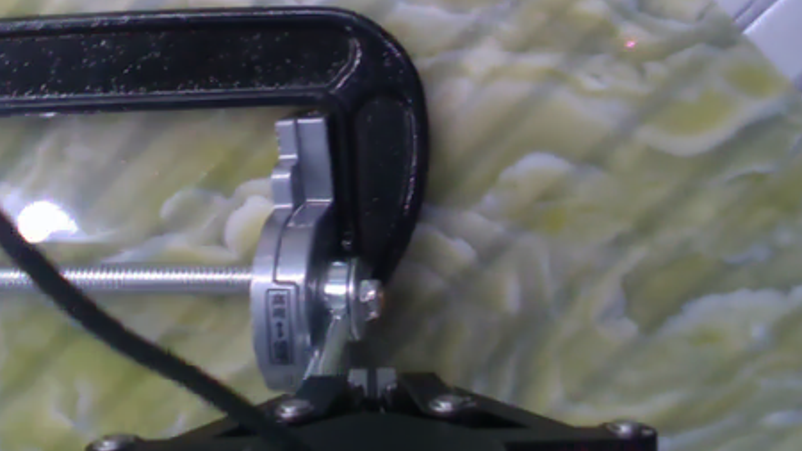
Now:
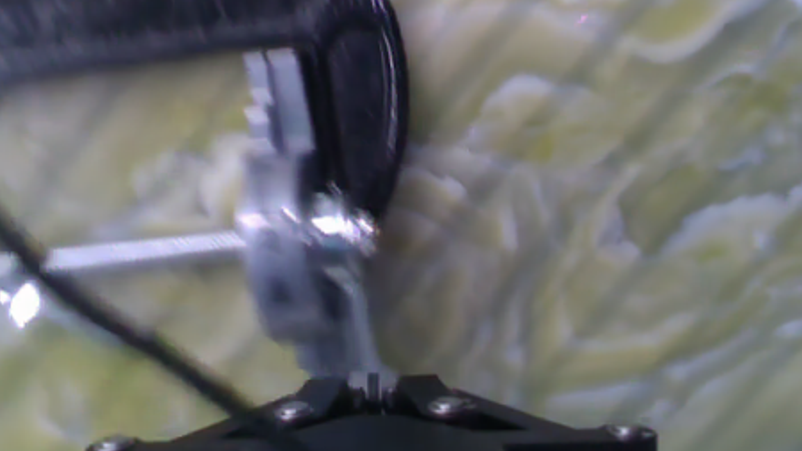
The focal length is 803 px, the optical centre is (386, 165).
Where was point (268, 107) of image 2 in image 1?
[292, 165]
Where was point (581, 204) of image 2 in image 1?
[585, 279]
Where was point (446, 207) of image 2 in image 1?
[454, 266]
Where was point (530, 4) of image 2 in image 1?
[553, 87]
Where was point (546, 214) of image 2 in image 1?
[549, 285]
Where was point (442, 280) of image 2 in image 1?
[444, 335]
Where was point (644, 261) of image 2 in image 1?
[641, 338]
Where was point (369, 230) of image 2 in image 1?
[376, 296]
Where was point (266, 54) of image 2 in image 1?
[295, 114]
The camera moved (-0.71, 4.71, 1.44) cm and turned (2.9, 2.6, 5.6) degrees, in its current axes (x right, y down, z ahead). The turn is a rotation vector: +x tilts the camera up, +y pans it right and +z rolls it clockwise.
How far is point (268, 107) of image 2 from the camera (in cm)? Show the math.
Same point in image 1: (292, 165)
Lens distortion: small
Corrected for the turn = (292, 165) rotated by (-2.9, -2.6, -5.6) degrees = (257, 217)
Disparity in y = 217 - 107 = 110 px
Pixels from centre = 217 - 165 = 52 px
Depth = (focal length * move down - pixels from centre * move ahead) / disparity = (803 * 4.71 - 52 * 1.44) / 110 = (3782.13 - 74.88) / 110 = 3707.25 / 110 = 33.7 cm
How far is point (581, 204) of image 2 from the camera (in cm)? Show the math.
Same point in image 1: (585, 279)
Lens distortion: small
Corrected for the turn = (585, 279) rotated by (-2.9, -2.6, -5.6) degrees = (560, 301)
Disparity in y = 301 - 204 = 97 px
Pixels from centre = 301 - 165 = 136 px
Depth = (focal length * move down - pixels from centre * move ahead) / disparity = (803 * 4.71 - 136 * 1.44) / 97 = (3782.13 - 195.84) / 97 = 3586.29 / 97 = 37.0 cm
